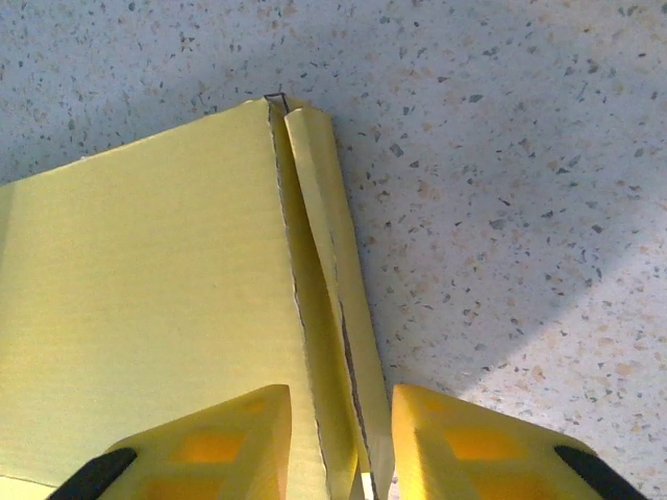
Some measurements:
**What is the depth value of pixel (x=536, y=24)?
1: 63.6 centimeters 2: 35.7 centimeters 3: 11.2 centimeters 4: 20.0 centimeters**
3

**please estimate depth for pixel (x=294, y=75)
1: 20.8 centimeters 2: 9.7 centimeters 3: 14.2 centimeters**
3

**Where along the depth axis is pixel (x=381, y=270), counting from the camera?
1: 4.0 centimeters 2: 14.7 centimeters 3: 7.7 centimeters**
2

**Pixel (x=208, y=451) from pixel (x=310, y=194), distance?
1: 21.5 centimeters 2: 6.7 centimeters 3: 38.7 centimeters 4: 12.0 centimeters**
2

